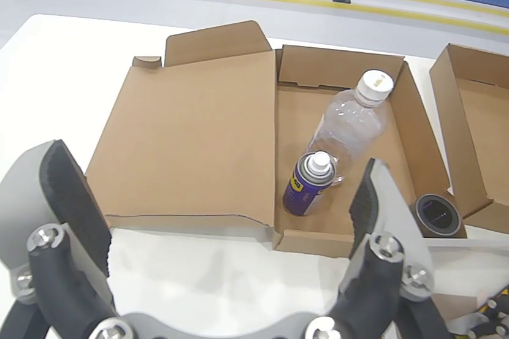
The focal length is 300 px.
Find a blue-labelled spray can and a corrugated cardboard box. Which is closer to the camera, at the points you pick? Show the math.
Blue-labelled spray can: pixel (313, 173), depth ≈ 31.9 cm
Corrugated cardboard box: pixel (204, 137), depth ≈ 42.2 cm
Compare the depths: 31.9 < 42.2
Closer: blue-labelled spray can
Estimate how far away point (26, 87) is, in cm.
53.3
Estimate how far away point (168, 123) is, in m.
0.456
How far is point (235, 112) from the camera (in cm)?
43.3
